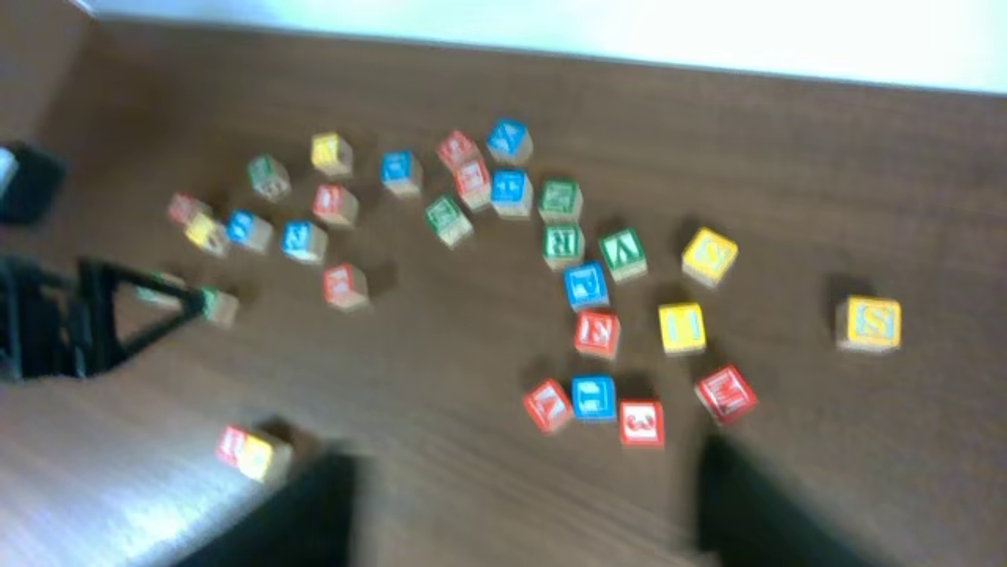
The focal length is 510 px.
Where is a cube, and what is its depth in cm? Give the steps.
Pixel: (683, 333)
Endpoints: (679, 305), (685, 352)
Size in pixels = sqrt((685 - 679)^2 + (352 - 305)^2) = 47 px
Physical size ≈ 3.6 cm
Distance from the camera = focal length * physical size / size in pixels = 510 * 3.6 / 47 = 39.1 cm
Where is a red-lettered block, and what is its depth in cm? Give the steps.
Pixel: (726, 394)
Endpoints: (712, 375), (740, 417)
Size in pixels = sqrt((740 - 712)^2 + (417 - 375)^2) = 50 px
Physical size ≈ 3.4 cm
Distance from the camera = focal length * physical size / size in pixels = 510 * 3.4 / 50 = 34.7 cm
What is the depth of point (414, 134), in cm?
55.5
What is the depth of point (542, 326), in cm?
45.3
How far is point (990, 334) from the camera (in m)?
0.354
